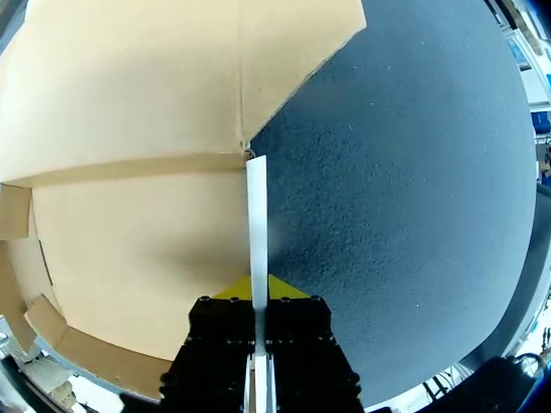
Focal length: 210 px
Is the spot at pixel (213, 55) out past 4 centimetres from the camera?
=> Yes.
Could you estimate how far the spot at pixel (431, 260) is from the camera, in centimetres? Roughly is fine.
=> 12 centimetres or so.
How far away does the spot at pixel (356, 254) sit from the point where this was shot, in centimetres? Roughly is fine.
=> Around 11 centimetres.
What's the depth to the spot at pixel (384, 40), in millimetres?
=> Close to 92 millimetres.
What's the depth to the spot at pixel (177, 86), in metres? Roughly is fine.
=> 0.09 metres, roughly.
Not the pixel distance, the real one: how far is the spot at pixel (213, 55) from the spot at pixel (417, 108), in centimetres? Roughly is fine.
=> About 12 centimetres, straight-line.
